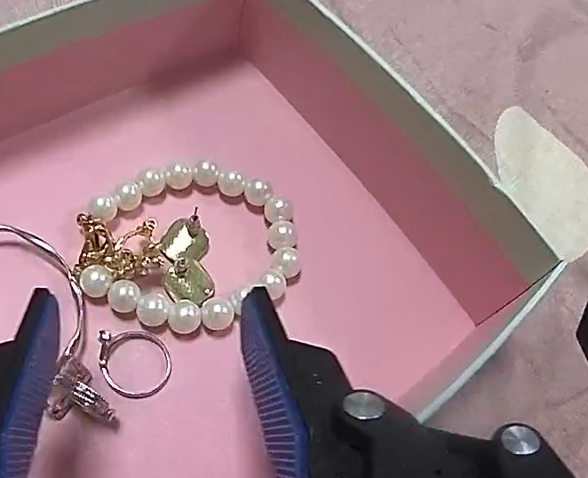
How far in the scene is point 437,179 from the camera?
0.164m

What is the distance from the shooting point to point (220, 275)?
0.167 m

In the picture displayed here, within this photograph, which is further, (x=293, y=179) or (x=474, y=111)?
(x=474, y=111)

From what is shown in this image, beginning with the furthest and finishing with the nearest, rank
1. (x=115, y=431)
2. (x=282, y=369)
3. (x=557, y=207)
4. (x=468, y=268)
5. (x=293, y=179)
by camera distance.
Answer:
(x=557, y=207), (x=293, y=179), (x=468, y=268), (x=115, y=431), (x=282, y=369)

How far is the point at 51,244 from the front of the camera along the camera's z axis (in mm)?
156

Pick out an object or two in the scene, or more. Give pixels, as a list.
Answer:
- ring (138, 362)

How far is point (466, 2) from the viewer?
0.885 ft

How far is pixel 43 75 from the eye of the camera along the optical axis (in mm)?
156

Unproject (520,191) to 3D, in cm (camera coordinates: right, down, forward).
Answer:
(9.4, -1.6, 21.1)

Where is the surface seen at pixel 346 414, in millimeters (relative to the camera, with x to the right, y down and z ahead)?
(10, 28, 85)

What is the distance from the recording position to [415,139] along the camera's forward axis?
0.163m

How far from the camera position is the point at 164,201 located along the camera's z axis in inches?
6.87

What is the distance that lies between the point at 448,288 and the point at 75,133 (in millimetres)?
140

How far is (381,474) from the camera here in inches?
2.87

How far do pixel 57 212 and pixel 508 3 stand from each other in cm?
27.0

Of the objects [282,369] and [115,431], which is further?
[115,431]

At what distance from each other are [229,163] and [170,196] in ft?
0.082

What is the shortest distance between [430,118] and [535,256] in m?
0.050
